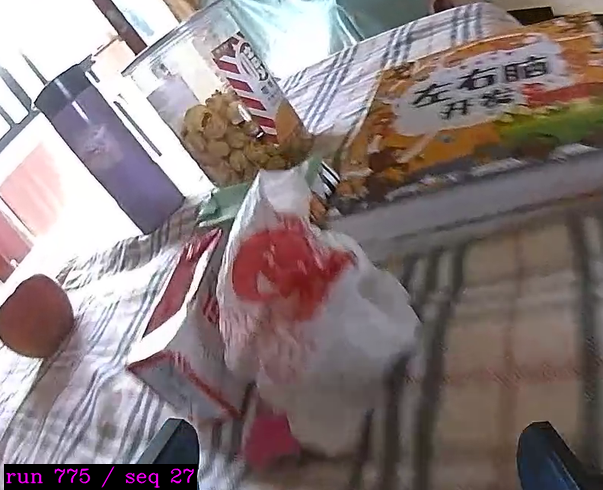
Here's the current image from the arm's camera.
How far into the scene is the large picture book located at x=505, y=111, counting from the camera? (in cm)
20.5
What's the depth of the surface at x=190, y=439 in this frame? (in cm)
10.6
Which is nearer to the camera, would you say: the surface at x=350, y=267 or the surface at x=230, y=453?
surface at x=350, y=267
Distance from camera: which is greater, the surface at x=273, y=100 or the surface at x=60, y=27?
surface at x=60, y=27
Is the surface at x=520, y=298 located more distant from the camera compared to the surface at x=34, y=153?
Nope.
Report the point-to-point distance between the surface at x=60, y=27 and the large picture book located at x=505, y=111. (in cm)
346.7
